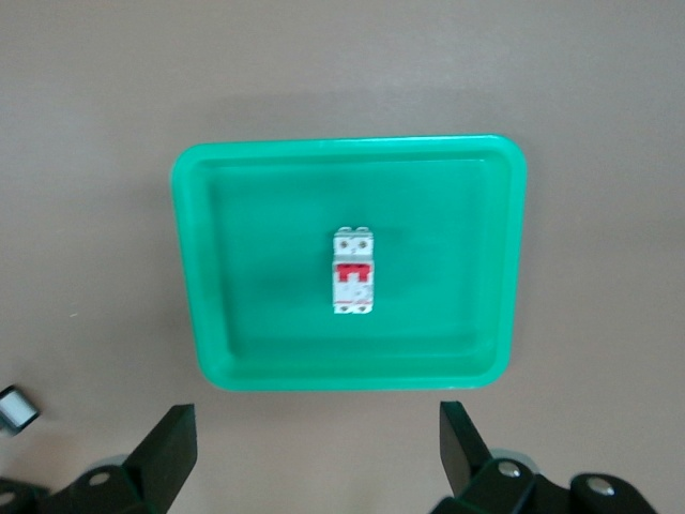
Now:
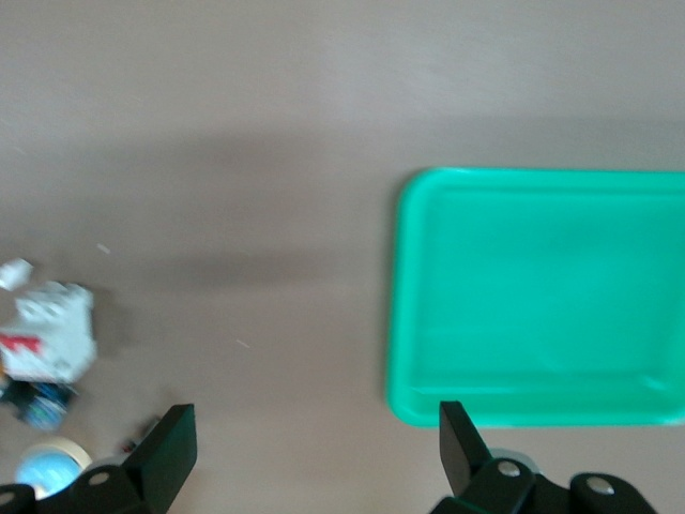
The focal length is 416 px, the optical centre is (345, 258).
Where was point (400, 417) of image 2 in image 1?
[211, 379]
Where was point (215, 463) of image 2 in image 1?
[70, 427]
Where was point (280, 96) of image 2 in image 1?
[62, 91]
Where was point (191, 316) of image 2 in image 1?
[23, 290]
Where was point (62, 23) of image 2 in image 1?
out of view
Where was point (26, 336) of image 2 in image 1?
out of view
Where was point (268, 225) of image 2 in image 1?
[73, 205]
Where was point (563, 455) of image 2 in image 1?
[393, 422]
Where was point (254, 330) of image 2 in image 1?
[79, 301]
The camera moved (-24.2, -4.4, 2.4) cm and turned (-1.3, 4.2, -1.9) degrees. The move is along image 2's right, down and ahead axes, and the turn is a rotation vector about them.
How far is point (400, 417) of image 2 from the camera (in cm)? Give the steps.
Same point in image 1: (211, 379)
Lens distortion: small
Corrected for the turn = (211, 379) rotated by (1.3, -4.2, 1.9) degrees = (174, 367)
Shift in x = 174 - 400 = -226 px
Pixels from centre = 174 - 345 = -171 px
Depth = (focal length * move right - pixels from centre * move ahead) / shift = (416 * (-24.2) - (-171) * 2.4) / (-226) = (-10067.2 - (-410.4)) / (-226) = -9656.8 / (-226) = 42.7 cm
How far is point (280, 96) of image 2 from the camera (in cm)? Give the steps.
Same point in image 1: (62, 91)
Lens distortion: small
Corrected for the turn = (62, 91) rotated by (1.3, -4.2, 1.9) degrees = (18, 60)
Shift in x = 18 - 280 = -262 px
Pixels from centre = 18 - 345 = -327 px
Depth = (focal length * move right - pixels from centre * move ahead) / shift = (416 * (-24.2) - (-327) * 2.4) / (-262) = (-10067.2 - (-784.8)) / (-262) = -9282.4 / (-262) = 35.4 cm
